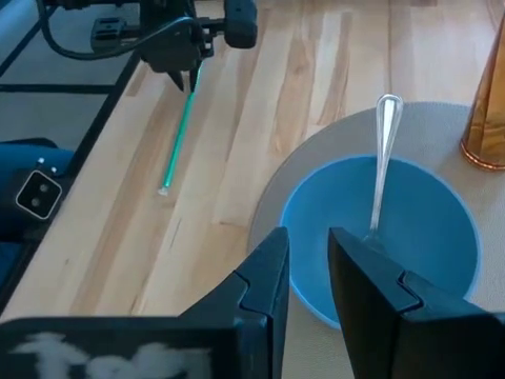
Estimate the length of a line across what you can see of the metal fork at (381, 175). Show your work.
Physical size ≈ 12.2 cm
Edges: (375, 232), (391, 94)
Size in the image = √((391 − 375)² + (232 − 94)²) = 139 px
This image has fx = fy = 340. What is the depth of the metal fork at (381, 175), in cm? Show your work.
Depth = focal length × physical size ÷ size in the image = 340 × 12.2 ÷ 139 = 29.8 cm
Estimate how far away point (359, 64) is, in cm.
46.7
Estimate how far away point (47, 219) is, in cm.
37.9
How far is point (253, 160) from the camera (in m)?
0.402
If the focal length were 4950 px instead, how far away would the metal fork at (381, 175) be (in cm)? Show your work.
Depth = focal length × physical size ÷ size in the image = 4950 × 12.2 ÷ 139 = 434.5 cm
